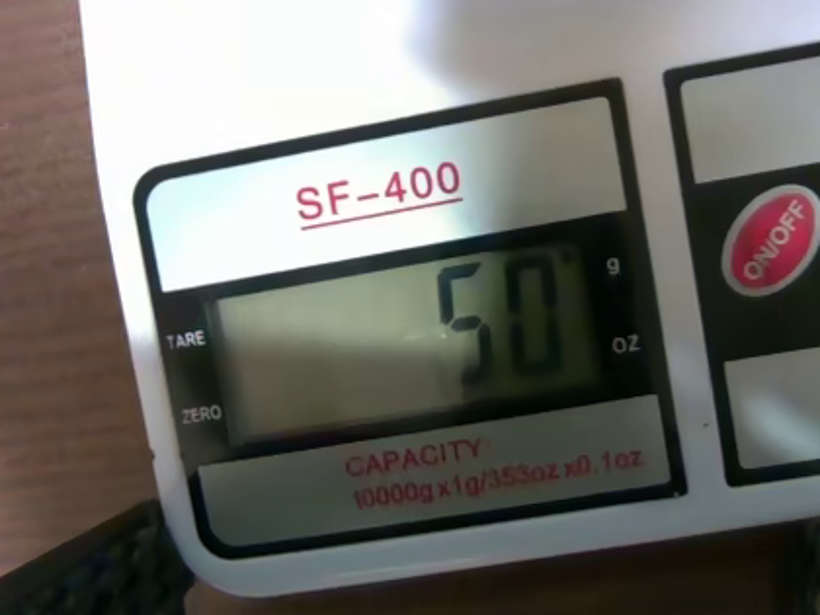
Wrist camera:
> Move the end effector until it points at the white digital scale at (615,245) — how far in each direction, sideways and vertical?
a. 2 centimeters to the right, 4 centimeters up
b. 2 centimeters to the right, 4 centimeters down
a
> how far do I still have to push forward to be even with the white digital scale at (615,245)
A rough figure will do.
1 centimeter
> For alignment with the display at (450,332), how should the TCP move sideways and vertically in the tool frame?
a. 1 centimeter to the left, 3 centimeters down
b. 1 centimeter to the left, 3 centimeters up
b
